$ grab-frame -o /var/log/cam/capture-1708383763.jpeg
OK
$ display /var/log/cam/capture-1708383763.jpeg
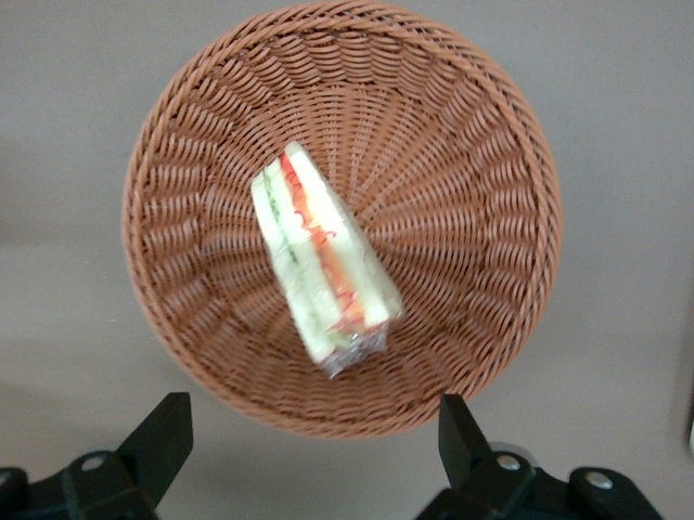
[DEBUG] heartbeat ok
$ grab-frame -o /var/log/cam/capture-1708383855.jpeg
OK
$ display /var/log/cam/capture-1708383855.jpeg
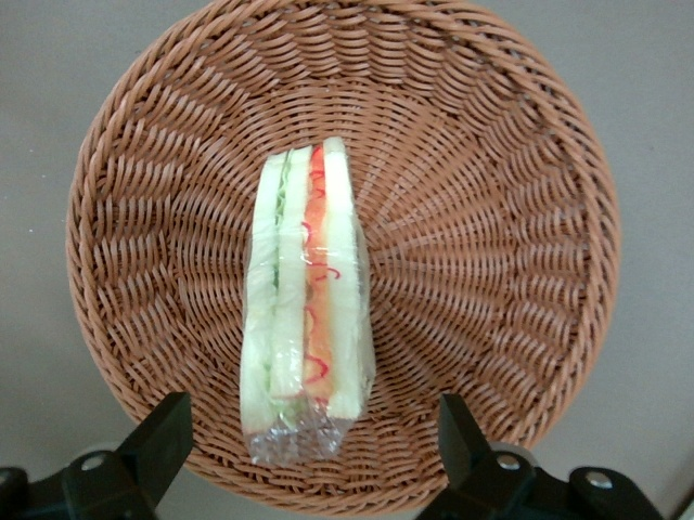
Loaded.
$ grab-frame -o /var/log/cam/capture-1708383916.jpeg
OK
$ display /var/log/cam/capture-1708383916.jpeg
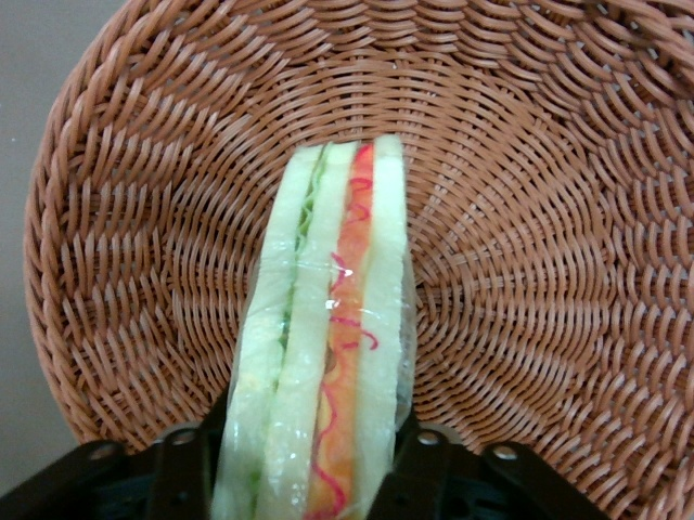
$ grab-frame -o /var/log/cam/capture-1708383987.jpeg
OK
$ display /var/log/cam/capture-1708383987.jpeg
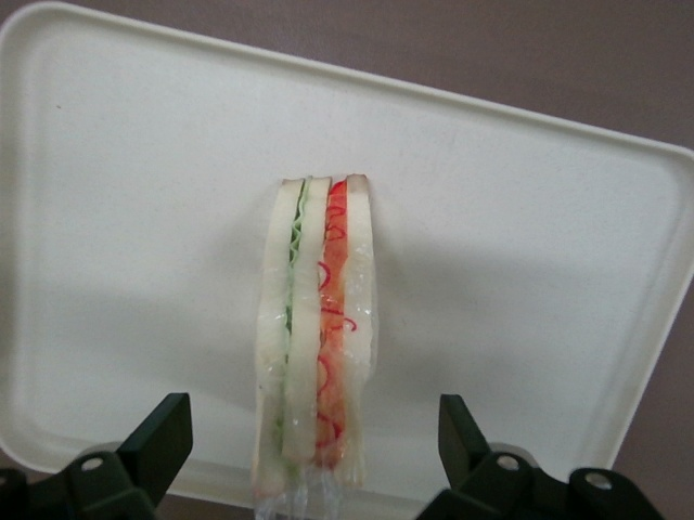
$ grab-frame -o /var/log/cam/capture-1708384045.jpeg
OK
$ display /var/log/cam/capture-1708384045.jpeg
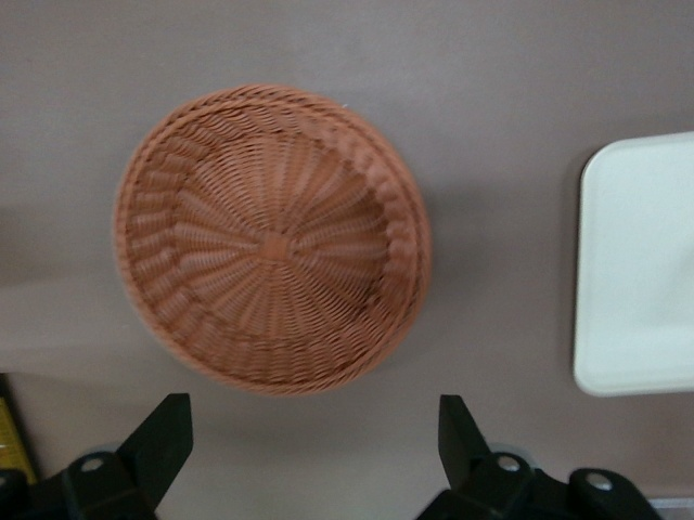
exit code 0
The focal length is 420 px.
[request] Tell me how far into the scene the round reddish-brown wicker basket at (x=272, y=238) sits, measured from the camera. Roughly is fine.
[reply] 422 mm
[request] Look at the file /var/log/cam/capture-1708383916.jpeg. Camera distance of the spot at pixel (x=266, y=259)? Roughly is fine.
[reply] 134 mm
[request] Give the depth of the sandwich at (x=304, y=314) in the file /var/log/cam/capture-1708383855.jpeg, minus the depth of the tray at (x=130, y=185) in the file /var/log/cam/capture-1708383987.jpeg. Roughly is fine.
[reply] -55 mm
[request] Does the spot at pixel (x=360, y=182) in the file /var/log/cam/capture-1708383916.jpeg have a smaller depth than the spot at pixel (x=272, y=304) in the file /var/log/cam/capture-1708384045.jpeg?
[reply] Yes
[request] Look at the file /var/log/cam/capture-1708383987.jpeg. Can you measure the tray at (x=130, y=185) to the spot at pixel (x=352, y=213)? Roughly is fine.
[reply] 127 mm
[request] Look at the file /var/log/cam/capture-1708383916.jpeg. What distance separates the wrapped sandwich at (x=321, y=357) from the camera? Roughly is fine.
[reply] 117 mm
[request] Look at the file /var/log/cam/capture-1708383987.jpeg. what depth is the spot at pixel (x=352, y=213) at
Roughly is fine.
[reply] 197 mm
